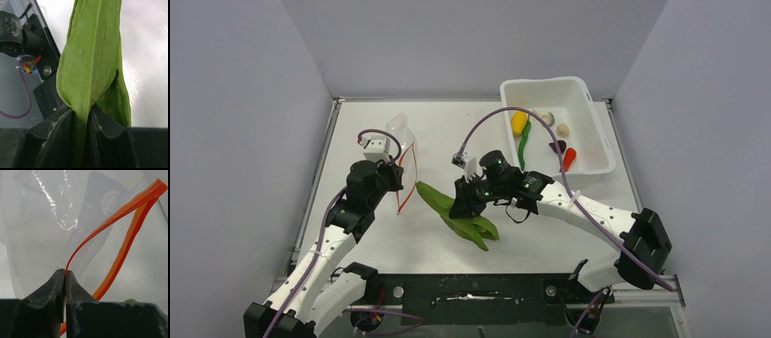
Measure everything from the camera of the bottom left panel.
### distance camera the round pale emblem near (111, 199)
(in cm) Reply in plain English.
Looking through the camera, the round pale emblem near (111, 199) is about 43.4 centimetres away.

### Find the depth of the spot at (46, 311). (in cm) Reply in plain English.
From the lens, the spot at (46, 311) is about 5.5 centimetres away.

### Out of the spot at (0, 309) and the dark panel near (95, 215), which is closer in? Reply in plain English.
Between the spot at (0, 309) and the dark panel near (95, 215), the one that comes first in depth is the spot at (0, 309).

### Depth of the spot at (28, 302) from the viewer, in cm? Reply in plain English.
The distance from the camera to the spot at (28, 302) is 7.1 centimetres.

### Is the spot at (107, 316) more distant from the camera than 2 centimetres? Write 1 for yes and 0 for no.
1

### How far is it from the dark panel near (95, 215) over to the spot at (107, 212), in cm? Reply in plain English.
The segment joining the dark panel near (95, 215) and the spot at (107, 212) has a length of 3.8 centimetres.

